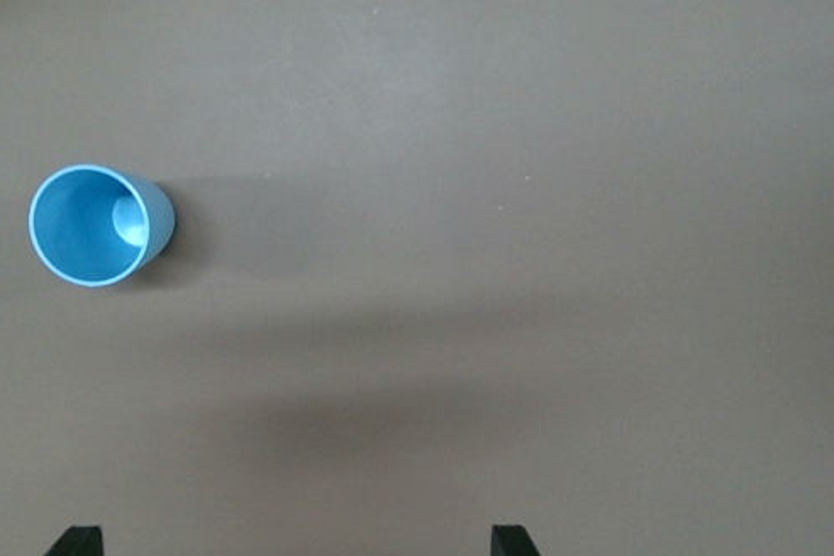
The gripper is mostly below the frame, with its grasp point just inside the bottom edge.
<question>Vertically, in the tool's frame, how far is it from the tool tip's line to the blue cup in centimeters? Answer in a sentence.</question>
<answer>In the tool frame, the blue cup's up/down displacement from the approach line is 9 centimeters up.</answer>
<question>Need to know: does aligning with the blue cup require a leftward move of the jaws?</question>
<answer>yes</answer>
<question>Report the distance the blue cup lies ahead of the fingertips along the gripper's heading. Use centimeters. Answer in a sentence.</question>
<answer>To be level with the blue cup, the gripper must still advance 35 centimeters.</answer>
